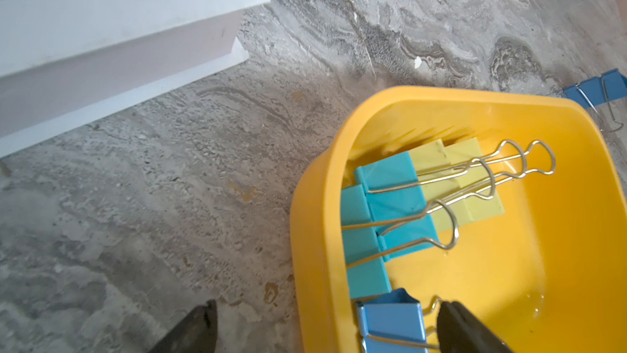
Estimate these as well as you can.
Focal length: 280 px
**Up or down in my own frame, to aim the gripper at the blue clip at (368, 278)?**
In the tool frame, pointing straight at the blue clip at (368, 278) requires the gripper to move down.

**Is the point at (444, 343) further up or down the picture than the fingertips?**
In the picture, the point at (444, 343) appears further down.

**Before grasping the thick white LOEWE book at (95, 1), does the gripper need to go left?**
yes

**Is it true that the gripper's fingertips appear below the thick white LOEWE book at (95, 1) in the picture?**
Yes.

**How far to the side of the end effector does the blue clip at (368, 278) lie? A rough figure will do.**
It comes to 0.02 m right.

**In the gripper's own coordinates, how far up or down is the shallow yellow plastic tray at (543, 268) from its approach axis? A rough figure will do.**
The gripper should go 0.09 m down.

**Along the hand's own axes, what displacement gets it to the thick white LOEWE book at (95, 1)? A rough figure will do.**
It's 0.07 m left, 0.09 m up and 0.03 m forward in the gripper's frame.

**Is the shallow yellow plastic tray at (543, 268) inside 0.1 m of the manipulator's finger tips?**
no

